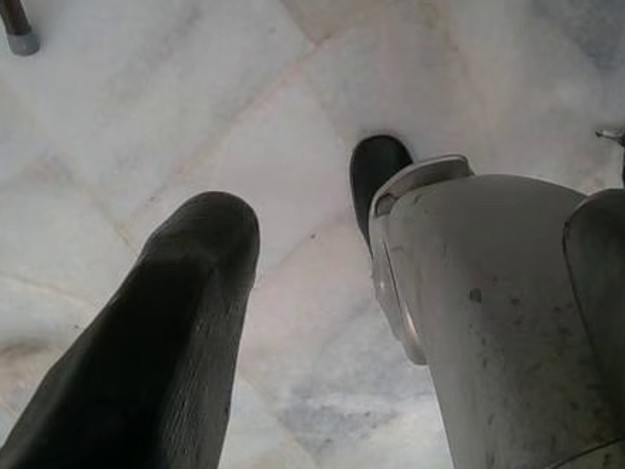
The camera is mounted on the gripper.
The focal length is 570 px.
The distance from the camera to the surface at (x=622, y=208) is 9 cm.
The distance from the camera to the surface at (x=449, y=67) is 57 cm.
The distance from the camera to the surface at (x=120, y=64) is 59 cm.
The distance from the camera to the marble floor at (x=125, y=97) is 60 cm.
